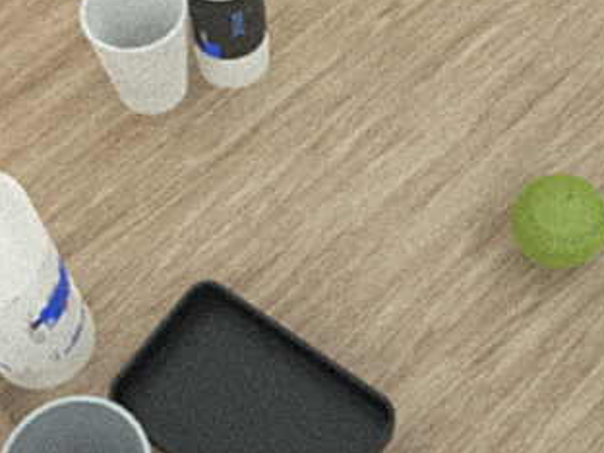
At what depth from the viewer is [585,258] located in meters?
0.74

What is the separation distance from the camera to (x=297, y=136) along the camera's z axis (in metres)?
0.83

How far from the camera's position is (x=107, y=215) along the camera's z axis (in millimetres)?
806

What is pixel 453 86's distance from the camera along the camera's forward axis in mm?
852

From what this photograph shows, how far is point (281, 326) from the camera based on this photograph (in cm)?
73.0

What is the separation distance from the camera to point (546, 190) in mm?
738

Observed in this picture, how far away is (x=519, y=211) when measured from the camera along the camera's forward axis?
0.75 metres

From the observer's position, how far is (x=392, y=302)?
0.77 metres
